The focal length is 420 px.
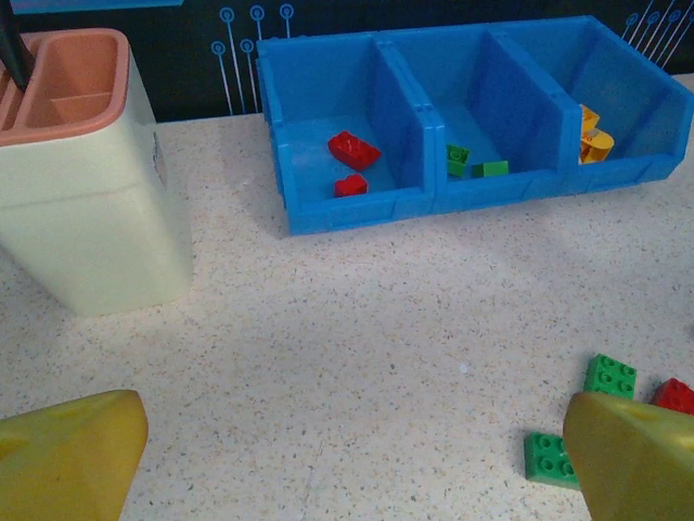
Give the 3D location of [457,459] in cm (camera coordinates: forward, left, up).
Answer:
(33.1, -8.7, -15.8)

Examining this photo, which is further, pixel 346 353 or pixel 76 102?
pixel 346 353

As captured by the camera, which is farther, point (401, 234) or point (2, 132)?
point (401, 234)

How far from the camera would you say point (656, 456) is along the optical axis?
2.60 inches

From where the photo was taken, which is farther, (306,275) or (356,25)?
(356,25)

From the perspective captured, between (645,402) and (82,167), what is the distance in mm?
476

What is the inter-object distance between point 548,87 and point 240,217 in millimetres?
369

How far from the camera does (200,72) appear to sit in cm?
56.3

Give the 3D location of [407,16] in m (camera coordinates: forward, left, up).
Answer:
(0.563, -0.081, 0.326)

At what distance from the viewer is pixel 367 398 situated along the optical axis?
0.359 m

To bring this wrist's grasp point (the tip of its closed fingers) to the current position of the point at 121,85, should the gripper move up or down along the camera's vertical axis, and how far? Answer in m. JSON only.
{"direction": "up", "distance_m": 0.150}

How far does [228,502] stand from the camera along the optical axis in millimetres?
309

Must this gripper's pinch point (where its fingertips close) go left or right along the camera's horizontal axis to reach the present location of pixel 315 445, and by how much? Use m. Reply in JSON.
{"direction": "left", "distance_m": 0.027}

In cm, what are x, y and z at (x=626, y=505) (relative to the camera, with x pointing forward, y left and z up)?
(7.3, -4.9, -4.3)

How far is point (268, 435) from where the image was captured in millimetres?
338

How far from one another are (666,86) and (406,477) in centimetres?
51.3

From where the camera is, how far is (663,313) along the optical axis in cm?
41.9

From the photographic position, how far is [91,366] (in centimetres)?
36.9

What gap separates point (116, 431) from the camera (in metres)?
0.084

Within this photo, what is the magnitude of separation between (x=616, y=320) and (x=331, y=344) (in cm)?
28.2

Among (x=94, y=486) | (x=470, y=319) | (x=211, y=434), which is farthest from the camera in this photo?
(x=470, y=319)

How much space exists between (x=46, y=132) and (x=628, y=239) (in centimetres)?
55.1

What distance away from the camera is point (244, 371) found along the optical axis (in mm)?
370

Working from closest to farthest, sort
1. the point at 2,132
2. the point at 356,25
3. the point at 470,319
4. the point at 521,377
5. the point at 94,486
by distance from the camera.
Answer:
the point at 94,486 → the point at 2,132 → the point at 521,377 → the point at 470,319 → the point at 356,25

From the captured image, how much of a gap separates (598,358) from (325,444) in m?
0.247

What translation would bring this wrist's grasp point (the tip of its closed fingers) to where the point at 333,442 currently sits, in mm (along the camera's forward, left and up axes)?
(243, 12, -111)

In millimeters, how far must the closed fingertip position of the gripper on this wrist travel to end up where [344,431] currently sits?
270
